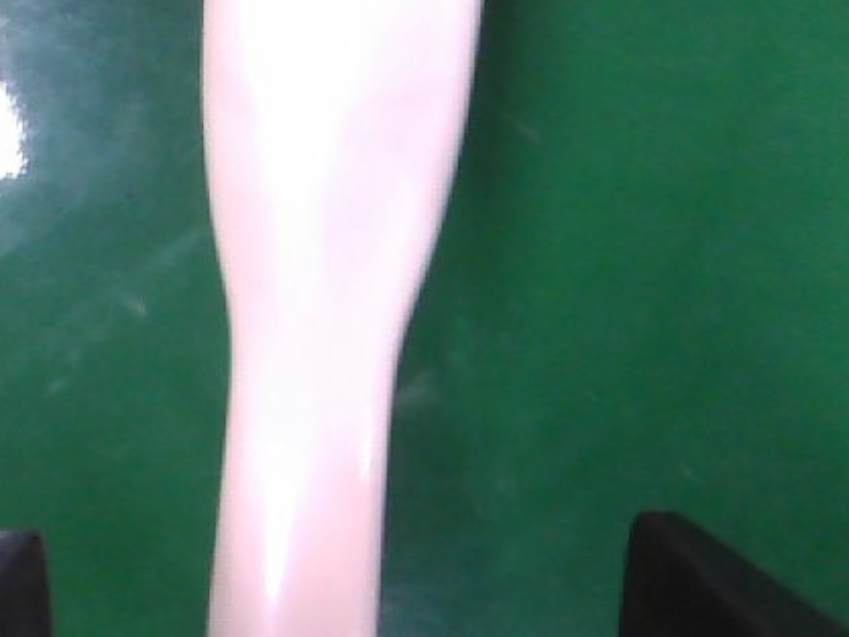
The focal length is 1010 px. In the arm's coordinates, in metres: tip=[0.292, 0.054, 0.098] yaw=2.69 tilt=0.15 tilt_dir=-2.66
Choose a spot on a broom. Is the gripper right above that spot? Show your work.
Broom: at (312, 395)
Where the gripper would land: (316, 505)
Error right in the image ≈ -0.001 m
Error up in the image ≈ 0.016 m
Image right, in the arm's axes = (cos(yaw), sin(yaw)) = (cos(2.69), sin(2.69)) = (-0.900, 0.436)
Image up, in the arm's axes = (-sin(yaw), cos(yaw)) = (-0.436, -0.900)
Move = error right × image right + error up × image up = -0.001 × (-0.900, 0.436) + 0.016 × (-0.436, -0.900) = (-0.006, -0.015) m
New position = tip + move = (0.292, 0.054) + (-0.006, -0.015) = (0.286, 0.039) m
Distance to move = √((-0.006)² + (-0.015)²) = 0.016 m
Lined up (within 0.02 m)? 0.016 < 0.02, so yes
